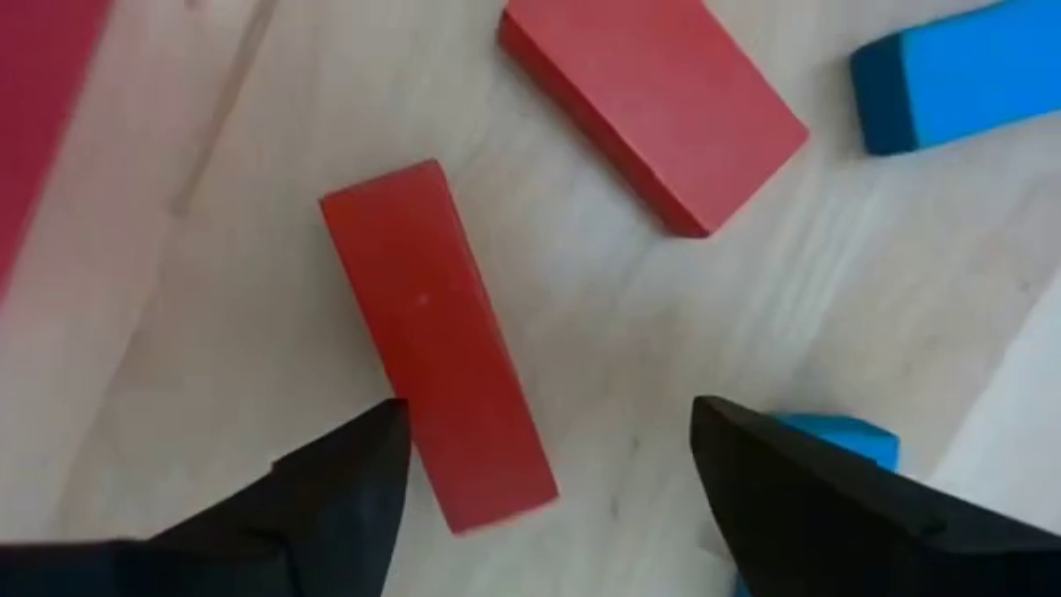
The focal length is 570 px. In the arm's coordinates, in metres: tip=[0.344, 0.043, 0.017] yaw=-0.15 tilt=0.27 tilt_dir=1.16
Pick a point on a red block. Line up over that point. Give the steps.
Red block: pixel (438, 346)
Where the gripper would land: (536, 392)
Error right in the picture ≈ -0.022 m
Error up in the picture ≈ 0.014 m
Picture right, in the arm's axes = (cos(yaw), sin(yaw)) = (cos(-0.15), sin(-0.15)) = (0.989, -0.149)
Picture up, in the arm's axes = (-sin(yaw), cos(yaw)) = (0.149, 0.989)
Move = error right × picture right + error up × picture up = -0.022 × (0.989, -0.149) + 0.014 × (0.149, 0.989) = (-0.020, 0.017) m
Target = tip + move = (0.344, 0.043) + (-0.020, 0.017) = (0.324, 0.060) m
Length of the move = √((-0.020)² + 0.017²) = 0.026 m
Already lined up (within 0.02 m)? 0.026 ≥ 0.02, so no
